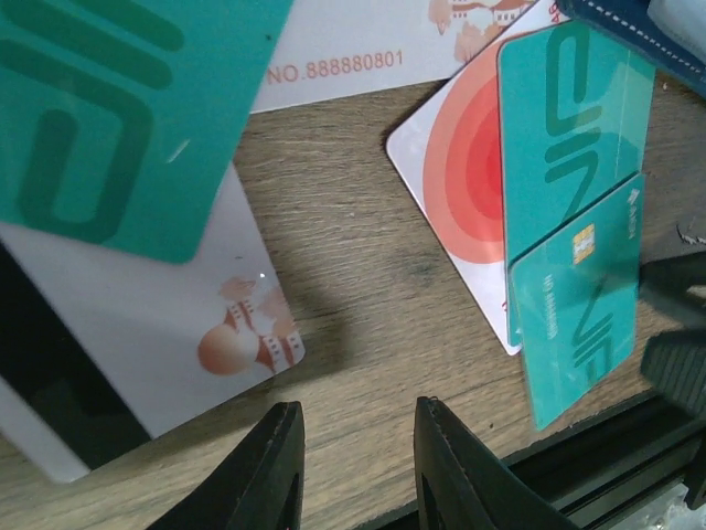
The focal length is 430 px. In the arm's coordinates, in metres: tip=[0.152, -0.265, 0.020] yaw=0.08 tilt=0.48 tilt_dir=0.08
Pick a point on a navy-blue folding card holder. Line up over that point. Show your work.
Navy-blue folding card holder: pixel (623, 19)
Spot straight below the gripper: (332, 387)
Error right in the image: about 0.070 m
Error up in the image: about 0.081 m
Image right, in the arm's axes = (cos(yaw), sin(yaw)) = (cos(0.08), sin(0.08)) = (0.997, 0.080)
Image up, in the arm's axes = (-sin(yaw), cos(yaw)) = (-0.080, 0.997)
Move = error right * image right + error up * image up = 0.070 * (0.997, 0.080) + 0.081 * (-0.080, 0.997) = (0.063, 0.086) m
Goal = tip + move = (0.152, -0.265) + (0.063, 0.086) = (0.215, -0.179) m
Distance to move = sqrt(0.063^2 + 0.086^2) = 0.107 m
Lined up already (within 0.02 m)? 0.107 >= 0.02, so no
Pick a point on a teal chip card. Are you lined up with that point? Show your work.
Teal chip card: pixel (128, 94)
Spot straight below the gripper: (332, 387)
Error right in the image: about -0.032 m
Error up in the image: about 0.069 m
Image right, in the arm's axes = (cos(yaw), sin(yaw)) = (cos(0.08), sin(0.08)) = (0.997, 0.080)
Image up, in the arm's axes = (-sin(yaw), cos(yaw)) = (-0.080, 0.997)
Move = error right * image right + error up * image up = -0.032 * (0.997, 0.080) + 0.069 * (-0.080, 0.997) = (-0.037, 0.066) m
Goal = tip + move = (0.152, -0.265) + (-0.037, 0.066) = (0.115, -0.199) m
Distance to move = sqrt((-0.037)^2 + 0.066^2) = 0.076 m
Lined up (within 0.02 m)? 0.076 >= 0.02, so no
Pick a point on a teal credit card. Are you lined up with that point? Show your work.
Teal credit card: pixel (575, 87)
Spot straight below the gripper: (332, 387)
Error right in the image: about 0.065 m
Error up in the image: about 0.066 m
Image right, in the arm's axes = (cos(yaw), sin(yaw)) = (cos(0.08), sin(0.08)) = (0.997, 0.080)
Image up, in the arm's axes = (-sin(yaw), cos(yaw)) = (-0.080, 0.997)
Move = error right * image right + error up * image up = 0.065 * (0.997, 0.080) + 0.066 * (-0.080, 0.997) = (0.060, 0.071) m
Goal = tip + move = (0.152, -0.265) + (0.060, 0.071) = (0.212, -0.194) m
Distance to move = sqrt(0.060^2 + 0.071^2) = 0.093 m
Lined up (within 0.02 m)? 0.093 >= 0.02, so no
